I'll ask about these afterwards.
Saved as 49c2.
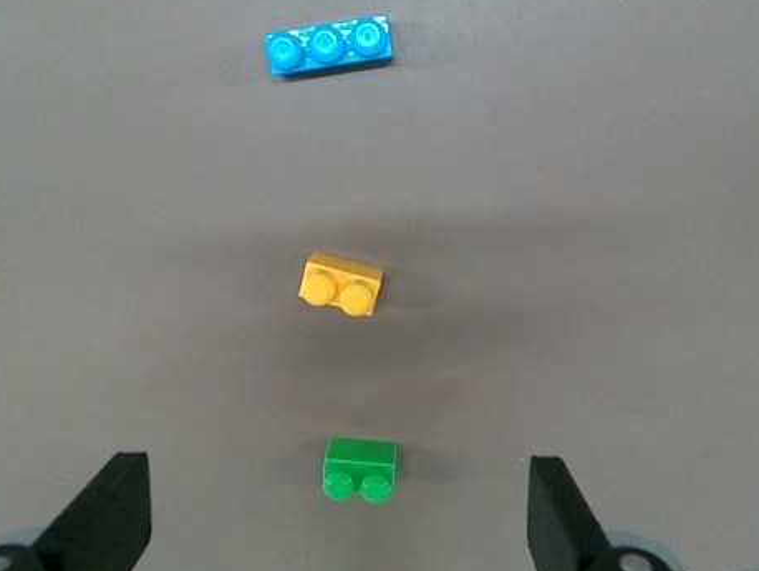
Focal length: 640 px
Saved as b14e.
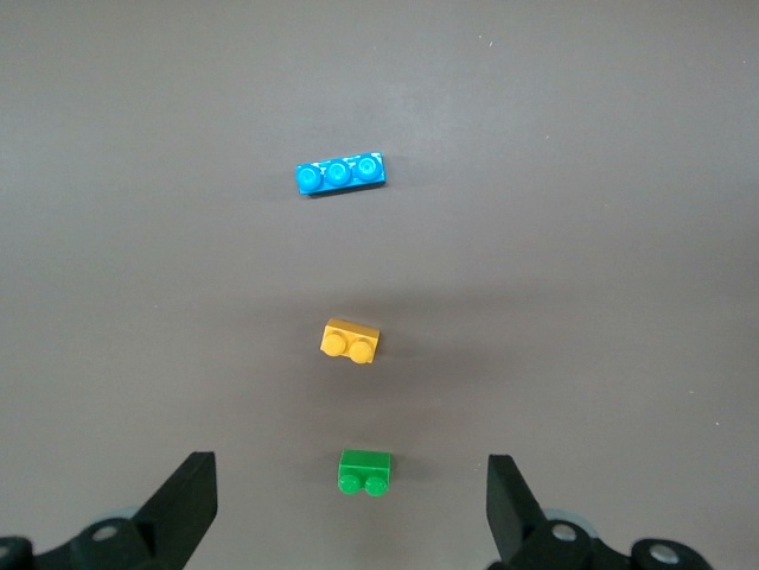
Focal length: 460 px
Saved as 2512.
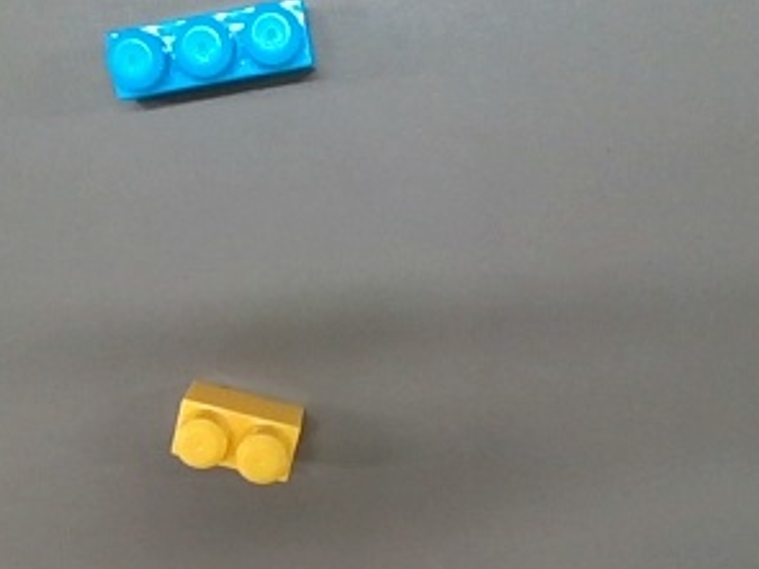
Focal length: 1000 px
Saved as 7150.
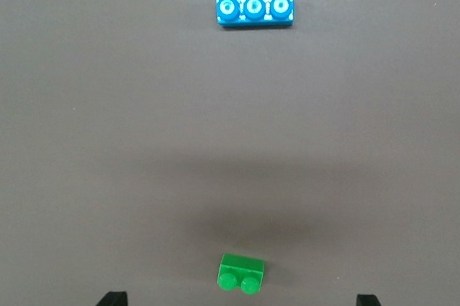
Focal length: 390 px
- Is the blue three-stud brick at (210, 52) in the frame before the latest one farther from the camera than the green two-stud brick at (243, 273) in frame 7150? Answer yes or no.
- No.
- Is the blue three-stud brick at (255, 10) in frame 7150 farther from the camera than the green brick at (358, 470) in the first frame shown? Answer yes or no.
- No.
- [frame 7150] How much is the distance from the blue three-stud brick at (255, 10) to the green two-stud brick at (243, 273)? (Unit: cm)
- 35.3cm.
